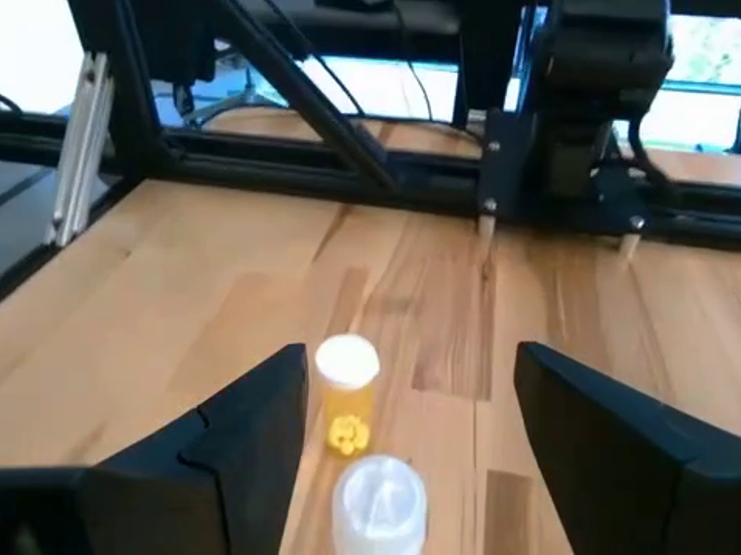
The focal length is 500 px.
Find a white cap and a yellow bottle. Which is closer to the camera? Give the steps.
White cap: pixel (379, 498), depth ~ 16.5 cm
Yellow bottle: pixel (348, 360), depth ~ 21.3 cm
Depths: 16.5 < 21.3
Closer: white cap
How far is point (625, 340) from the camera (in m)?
0.31
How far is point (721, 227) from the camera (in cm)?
38.2
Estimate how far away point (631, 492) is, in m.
0.07
